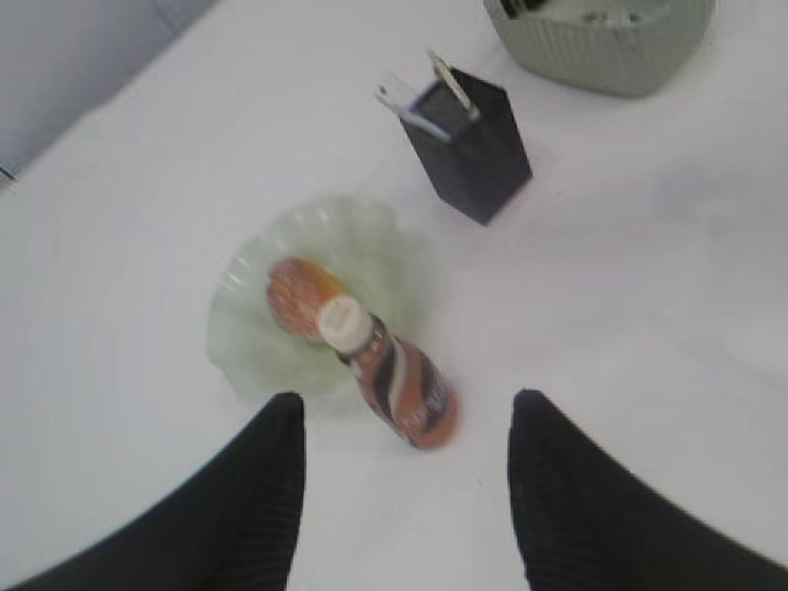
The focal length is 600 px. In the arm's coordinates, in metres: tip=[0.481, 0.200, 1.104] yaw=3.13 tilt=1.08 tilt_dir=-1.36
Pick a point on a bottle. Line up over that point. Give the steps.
Bottle: at (394, 388)
Where the gripper would land: below the image
Error right in the image ≈ -0.103 m
Error up in the image ≈ 0.145 m
Image right, in the arm's axes = (cos(yaw), sin(yaw)) = (cos(3.13), sin(3.13)) = (-1.000, 0.012)
Image up, in the arm's axes = (-sin(yaw), cos(yaw)) = (-0.012, -1.000)
Move = error right × image right + error up × image up = -0.103 × (-1.000, 0.012) + 0.145 × (-0.012, -1.000) = (0.101, -0.146) m
Target = tip + move = (0.481, 0.200) + (0.101, -0.146) = (0.582, 0.054) m
Length of the move = √(0.101² + (-0.146)²) = 0.178 m
Lined up before moving (within 0.02 m)? 0.178 ≥ 0.02, so no
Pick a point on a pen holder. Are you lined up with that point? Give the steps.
Pen holder: at (474, 148)
Where the gripper would land: below the image
Error right in the image ≈ -0.029 m
Error up in the image ≈ 0.361 m
Image right, in the arm's axes = (cos(yaw), sin(yaw)) = (cos(3.13), sin(3.13)) = (-1.000, 0.012)
Image up, in the arm's axes = (-sin(yaw), cos(yaw)) = (-0.012, -1.000)
Move = error right × image right + error up × image up = -0.029 × (-1.000, 0.012) + 0.361 × (-0.012, -1.000) = (0.025, -0.361) m
Target = tip + move = (0.481, 0.200) + (0.025, -0.361) = (0.506, -0.161) m
Length of the move = √(0.025² + (-0.361)²) = 0.362 m
Lined up (within 0.02 m)? 0.362 ≥ 0.02, so no
